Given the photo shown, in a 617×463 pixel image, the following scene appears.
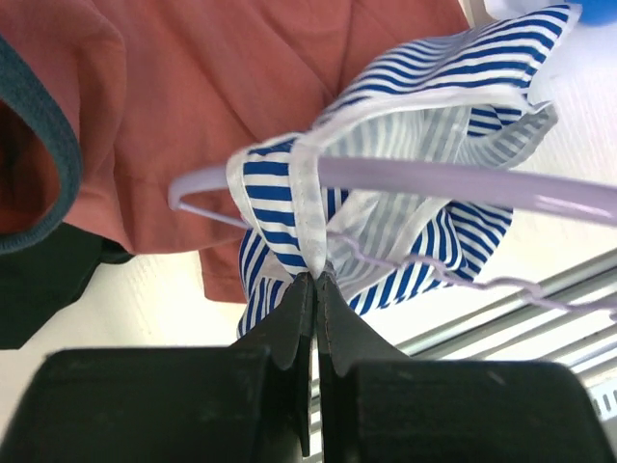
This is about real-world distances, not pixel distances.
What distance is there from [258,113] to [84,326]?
9.58 inches

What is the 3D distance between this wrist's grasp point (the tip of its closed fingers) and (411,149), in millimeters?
130

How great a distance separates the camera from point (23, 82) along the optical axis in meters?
0.110

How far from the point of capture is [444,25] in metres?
0.316

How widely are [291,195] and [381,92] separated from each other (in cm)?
9.5

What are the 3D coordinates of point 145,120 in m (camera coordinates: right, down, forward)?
(-0.101, -0.067, 0.224)

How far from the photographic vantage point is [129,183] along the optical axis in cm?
21.8

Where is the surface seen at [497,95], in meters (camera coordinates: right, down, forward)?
(0.098, -0.073, 0.198)

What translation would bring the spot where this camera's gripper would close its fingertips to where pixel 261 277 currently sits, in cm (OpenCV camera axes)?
(-3.7, 1.2, 11.4)

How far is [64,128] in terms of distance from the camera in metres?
0.121

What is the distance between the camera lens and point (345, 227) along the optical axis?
242 millimetres

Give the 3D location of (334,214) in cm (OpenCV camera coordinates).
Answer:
(1.3, -1.1, 24.4)

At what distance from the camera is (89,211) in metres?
0.202

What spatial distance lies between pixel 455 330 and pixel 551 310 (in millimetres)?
97

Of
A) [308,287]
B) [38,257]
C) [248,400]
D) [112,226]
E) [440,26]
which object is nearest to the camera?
[248,400]

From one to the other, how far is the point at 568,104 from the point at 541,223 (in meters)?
0.110

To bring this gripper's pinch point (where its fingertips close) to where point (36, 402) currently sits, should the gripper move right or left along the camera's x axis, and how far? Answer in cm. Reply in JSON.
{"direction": "left", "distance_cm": 2.4}

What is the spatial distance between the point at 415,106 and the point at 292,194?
3.54 inches

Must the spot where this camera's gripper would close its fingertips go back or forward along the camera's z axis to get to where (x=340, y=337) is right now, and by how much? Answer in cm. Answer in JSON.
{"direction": "back", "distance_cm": 6.7}

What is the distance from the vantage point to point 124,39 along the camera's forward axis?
0.204 m

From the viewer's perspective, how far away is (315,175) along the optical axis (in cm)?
13.2

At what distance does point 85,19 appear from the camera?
0.143 metres

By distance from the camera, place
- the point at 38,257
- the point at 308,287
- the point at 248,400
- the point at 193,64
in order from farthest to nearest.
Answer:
the point at 38,257, the point at 193,64, the point at 308,287, the point at 248,400

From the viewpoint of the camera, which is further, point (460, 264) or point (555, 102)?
point (555, 102)

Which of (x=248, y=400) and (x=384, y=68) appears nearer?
(x=248, y=400)
